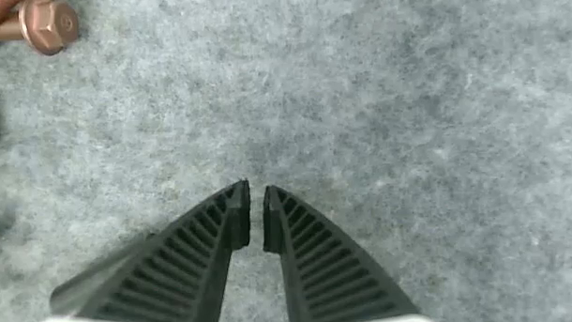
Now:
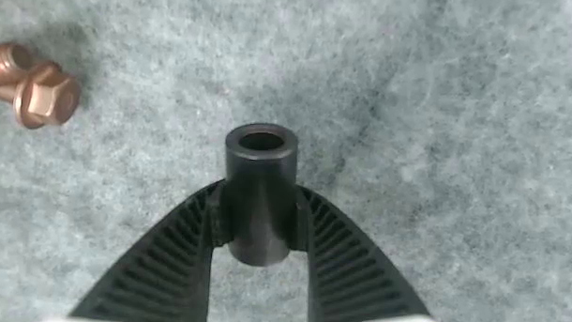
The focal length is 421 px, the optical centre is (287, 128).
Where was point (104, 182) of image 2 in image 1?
[115, 98]
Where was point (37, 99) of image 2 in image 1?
[38, 17]
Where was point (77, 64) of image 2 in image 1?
[73, 3]
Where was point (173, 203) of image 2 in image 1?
[179, 99]
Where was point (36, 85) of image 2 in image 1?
[35, 7]
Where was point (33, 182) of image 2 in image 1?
[54, 115]
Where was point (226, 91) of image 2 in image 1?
out of view
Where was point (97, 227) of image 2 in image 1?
[117, 140]
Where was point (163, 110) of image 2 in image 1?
[151, 19]
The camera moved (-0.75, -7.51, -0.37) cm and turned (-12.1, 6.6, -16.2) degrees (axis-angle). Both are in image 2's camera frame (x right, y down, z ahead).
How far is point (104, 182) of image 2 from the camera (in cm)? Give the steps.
In image 1: (115, 98)
Lens distortion: small
With the camera's turn undone = (115, 98) rotated by (12.1, -6.6, 16.2) degrees = (75, -58)
Parallax in y = -58 - 182 = -240 px
Pixels from centre = -58 - 128 = -186 px
Depth = (focal length · move down - pixels from centre · move ahead) / parallax = (421 · (-7.51) - (-186) · (-0.37)) / (-240) = (-3161.71 - 68.82) / (-240) = -3230.53 / (-240) = 13.5 cm
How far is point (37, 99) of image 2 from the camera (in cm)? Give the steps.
In image 1: (38, 17)
Lens distortion: small
With the camera's turn undone = (38, 17) rotated by (12.1, -6.6, 16.2) degrees = (0, -187)
Parallax in y = -187 - 99 = -286 px
Pixels from centre = -187 - 128 = -315 px
Depth = (focal length · move down - pixels from centre · move ahead) / parallax = (421 · (-7.51) - (-315) · (-0.37)) / (-286) = (-3161.71 - 116.55) / (-286) = -3278.26 / (-286) = 11.5 cm
